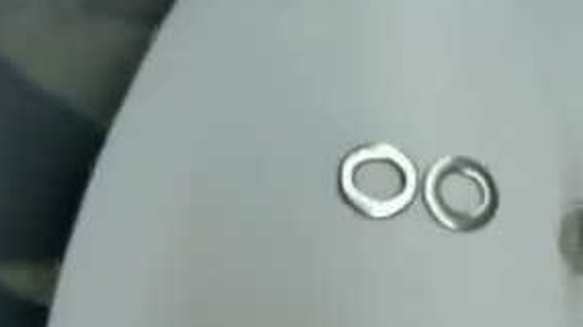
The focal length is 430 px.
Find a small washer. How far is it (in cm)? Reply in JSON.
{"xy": [369, 205], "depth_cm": 18.6}
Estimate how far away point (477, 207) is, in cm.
18.8
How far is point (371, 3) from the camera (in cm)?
24.2
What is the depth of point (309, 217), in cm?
18.4
